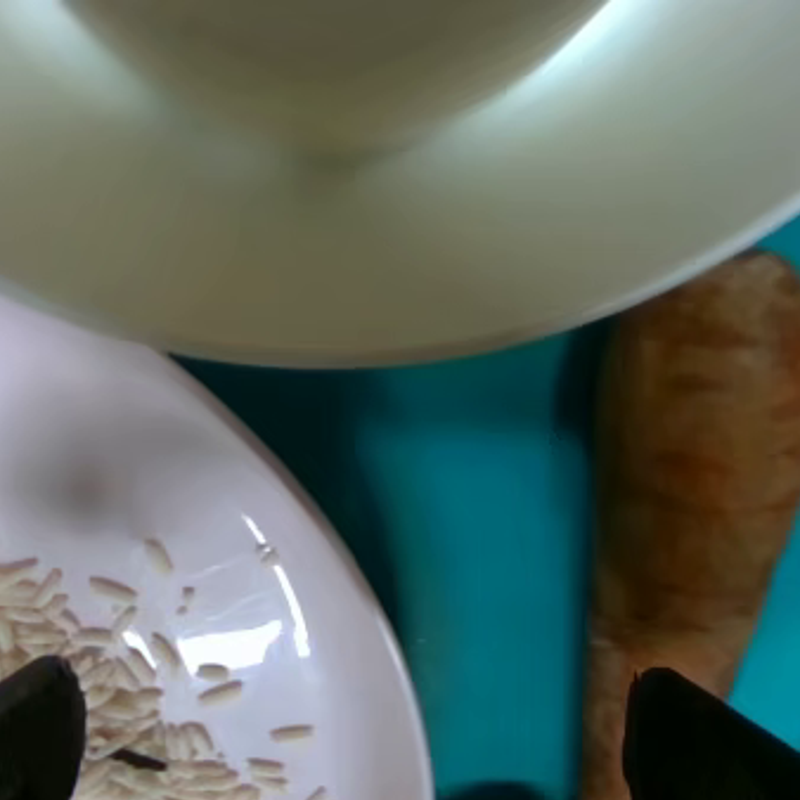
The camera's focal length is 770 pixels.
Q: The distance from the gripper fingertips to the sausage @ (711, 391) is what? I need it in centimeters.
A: Roughly 5.7 cm.
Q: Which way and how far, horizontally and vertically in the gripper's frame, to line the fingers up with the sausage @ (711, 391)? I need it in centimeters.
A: Right by 4.2 cm, up by 3.7 cm.
